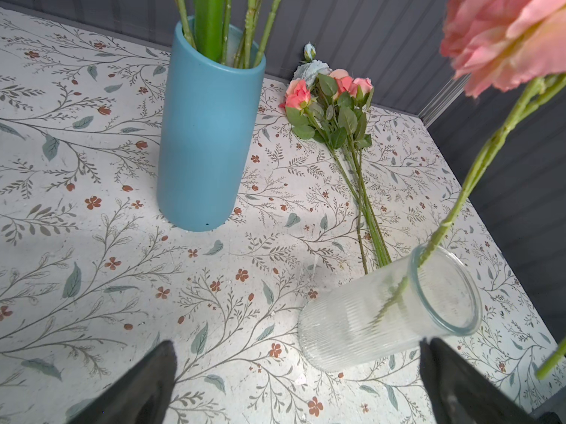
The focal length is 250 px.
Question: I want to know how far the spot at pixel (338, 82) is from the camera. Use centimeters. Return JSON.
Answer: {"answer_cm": 53.6}

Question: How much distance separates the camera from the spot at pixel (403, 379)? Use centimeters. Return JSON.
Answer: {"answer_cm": 34.6}

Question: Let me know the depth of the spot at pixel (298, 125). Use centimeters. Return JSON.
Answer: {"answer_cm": 53.8}

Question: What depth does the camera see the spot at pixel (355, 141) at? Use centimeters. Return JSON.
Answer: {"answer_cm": 53.7}

